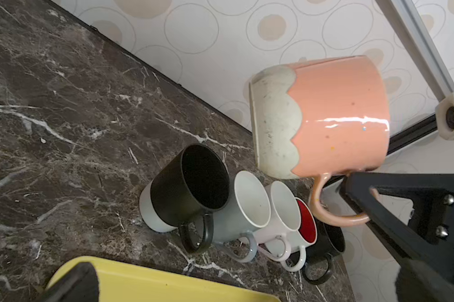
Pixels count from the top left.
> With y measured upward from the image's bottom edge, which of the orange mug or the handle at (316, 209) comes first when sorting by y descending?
the orange mug
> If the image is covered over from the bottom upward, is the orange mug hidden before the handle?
no
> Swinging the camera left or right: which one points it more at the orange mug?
right
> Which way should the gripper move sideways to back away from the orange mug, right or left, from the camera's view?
left
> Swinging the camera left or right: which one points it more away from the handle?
left
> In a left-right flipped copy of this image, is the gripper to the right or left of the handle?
right
